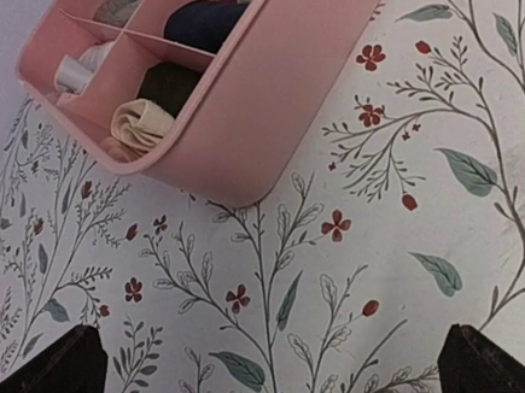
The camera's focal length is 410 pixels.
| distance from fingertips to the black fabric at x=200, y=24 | 17.8 centimeters |
